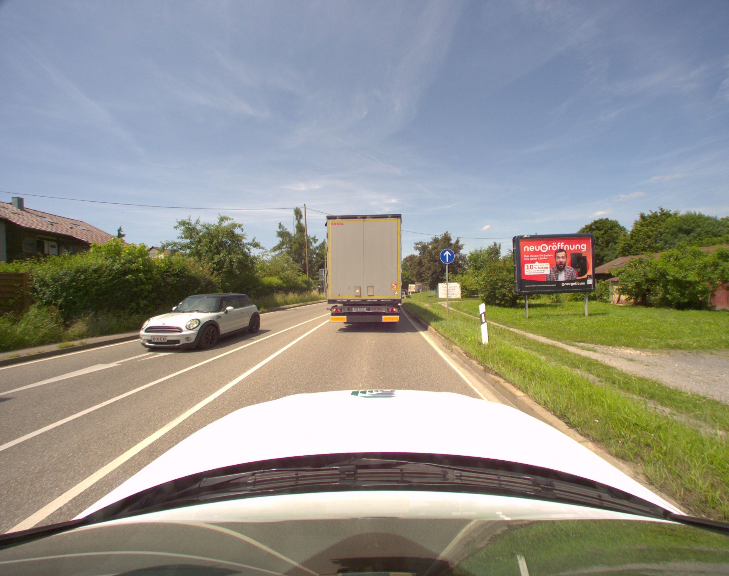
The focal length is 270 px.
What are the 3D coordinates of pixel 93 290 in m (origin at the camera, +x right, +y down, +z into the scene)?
(-9.17, 0.14, 9.07)

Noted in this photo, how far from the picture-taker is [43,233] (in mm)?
22828

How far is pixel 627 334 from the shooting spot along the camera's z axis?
30.0 ft

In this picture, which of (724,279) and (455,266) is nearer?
(724,279)

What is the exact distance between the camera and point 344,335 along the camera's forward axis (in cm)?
885

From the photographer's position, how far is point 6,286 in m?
7.61

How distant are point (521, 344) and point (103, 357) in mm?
10999

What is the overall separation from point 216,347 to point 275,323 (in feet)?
15.9

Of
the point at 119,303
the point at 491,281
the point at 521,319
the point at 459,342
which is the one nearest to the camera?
the point at 459,342

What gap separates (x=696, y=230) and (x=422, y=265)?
1344 inches

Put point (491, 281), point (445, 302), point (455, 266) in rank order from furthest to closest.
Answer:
point (455, 266) → point (445, 302) → point (491, 281)

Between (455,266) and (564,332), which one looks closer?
(564,332)

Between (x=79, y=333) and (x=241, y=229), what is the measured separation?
10820 mm

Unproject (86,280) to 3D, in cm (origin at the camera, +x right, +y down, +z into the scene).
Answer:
(-922, -19, 888)

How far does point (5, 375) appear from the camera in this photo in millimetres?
5059

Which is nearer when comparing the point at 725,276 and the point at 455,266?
the point at 725,276

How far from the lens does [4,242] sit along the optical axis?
2162 centimetres

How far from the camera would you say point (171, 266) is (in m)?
12.6

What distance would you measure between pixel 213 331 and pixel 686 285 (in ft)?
71.8

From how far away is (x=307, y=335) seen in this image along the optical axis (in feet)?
29.6

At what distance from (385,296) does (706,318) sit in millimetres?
13886

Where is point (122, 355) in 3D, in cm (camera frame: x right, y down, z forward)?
(-587, 162, 648)

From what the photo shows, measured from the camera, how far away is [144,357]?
627 cm
